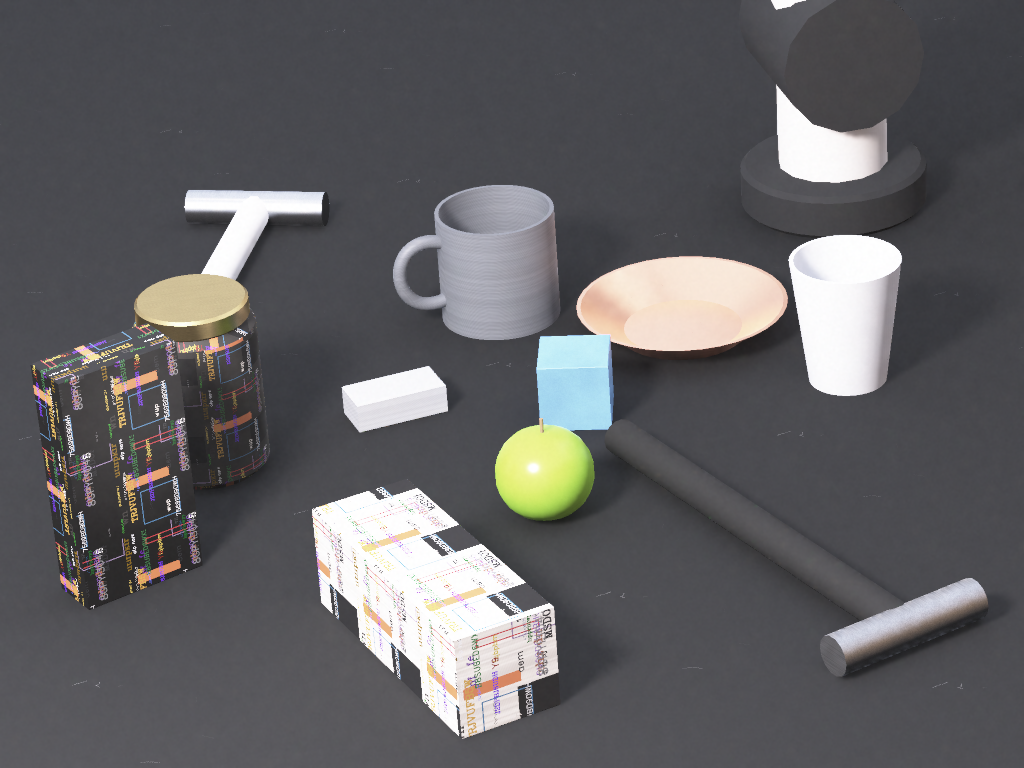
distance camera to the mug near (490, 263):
263 cm.
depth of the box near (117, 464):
232 cm.
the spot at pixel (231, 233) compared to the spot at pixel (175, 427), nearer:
The spot at pixel (175, 427).
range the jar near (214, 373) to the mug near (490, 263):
27 cm.
